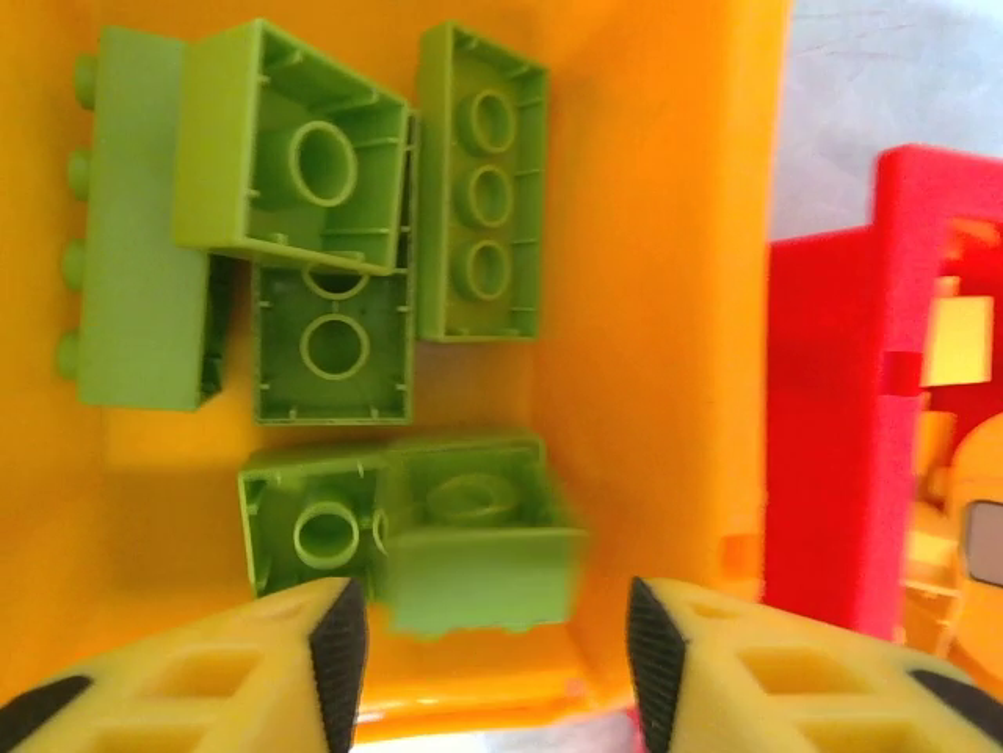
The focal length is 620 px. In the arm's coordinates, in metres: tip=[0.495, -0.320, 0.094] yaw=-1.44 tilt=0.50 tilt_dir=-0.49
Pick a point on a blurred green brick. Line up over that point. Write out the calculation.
Blurred green brick: at (478, 542)
Where the gripper would land: (464, 569)
Offset right in the picture ~ 0.003 m
Offset up in the picture ~ 0.005 m
Picture right, in the arm's axes = (cos(yaw), sin(yaw)) = (cos(-1.44), sin(-1.44)) = (0.130, -0.991)
Picture up, in the arm's axes = (-sin(yaw), cos(yaw)) = (0.991, 0.130)
Move = offset right * picture right + offset up * picture up = 0.003 * (0.130, -0.991) + 0.005 * (0.991, 0.130) = (0.005, -0.002) m
New position = tip + move = (0.495, -0.320) + (0.005, -0.002) = (0.500, -0.322) m
Length of the move = sqrt(0.005**2 + (-0.002)**2) = 0.005 m
Lined up before the move (within 0.02 m)? 0.005 < 0.02, so yes
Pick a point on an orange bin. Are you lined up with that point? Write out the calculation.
Orange bin: at (674, 314)
Where the gripper would land: (464, 569)
Offset right in the picture ~ 0.029 m
Offset up in the picture ~ 0.045 m
Picture right, in the arm's axes = (cos(yaw), sin(yaw)) = (cos(-1.44), sin(-1.44)) = (0.130, -0.991)
Picture up, in the arm's axes = (-sin(yaw), cos(yaw)) = (0.991, 0.130)
Move = offset right * picture right + offset up * picture up = 0.029 * (0.130, -0.991) + 0.045 * (0.991, 0.130) = (0.048, -0.023) m
New position = tip + move = (0.495, -0.320) + (0.048, -0.023) = (0.543, -0.343) m
Length of the move = sqrt(0.048**2 + (-0.023)**2) = 0.053 m
Lined up (within 0.02 m)? 0.053 >= 0.02, so no
